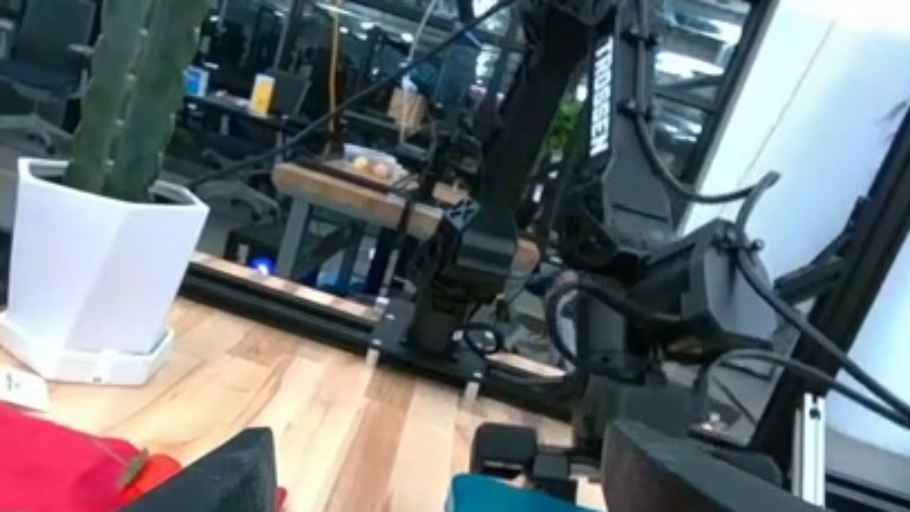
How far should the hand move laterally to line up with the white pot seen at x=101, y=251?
Left by 19.7 cm
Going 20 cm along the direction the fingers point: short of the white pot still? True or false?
True
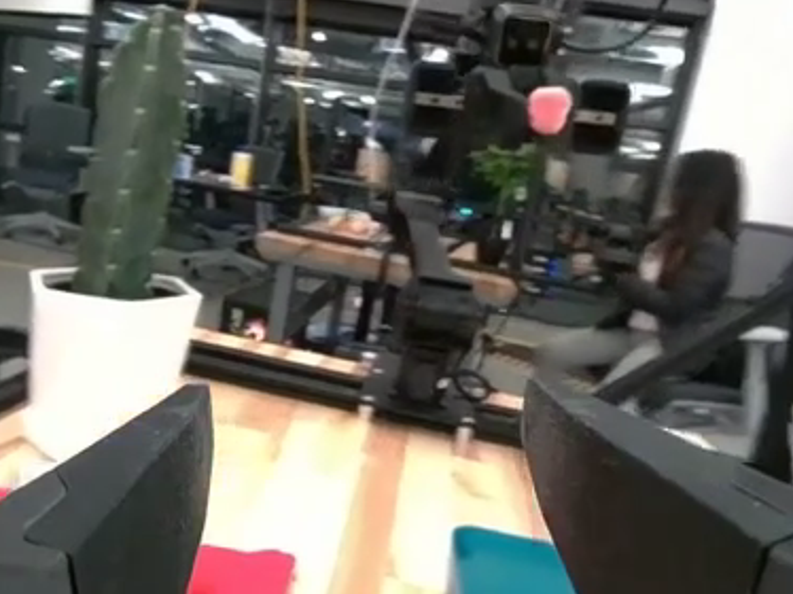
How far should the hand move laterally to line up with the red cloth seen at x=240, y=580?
Left by 5.0 cm
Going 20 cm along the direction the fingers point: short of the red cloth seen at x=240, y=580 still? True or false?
True
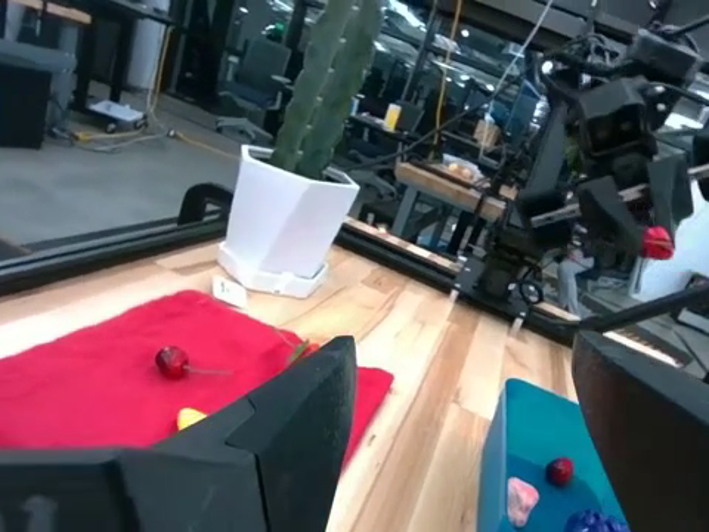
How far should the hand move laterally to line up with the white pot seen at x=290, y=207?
Left by 14.9 cm
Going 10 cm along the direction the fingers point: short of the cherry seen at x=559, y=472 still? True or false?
True
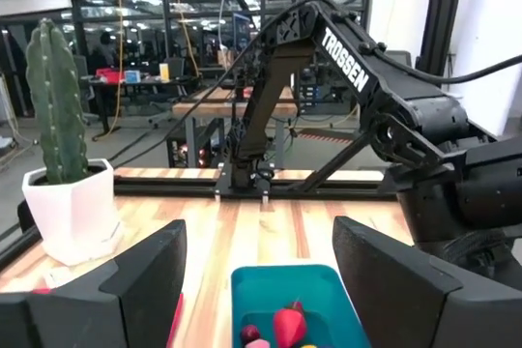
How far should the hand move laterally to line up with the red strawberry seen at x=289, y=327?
Right by 5.7 cm
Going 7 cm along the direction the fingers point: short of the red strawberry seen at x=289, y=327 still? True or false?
True
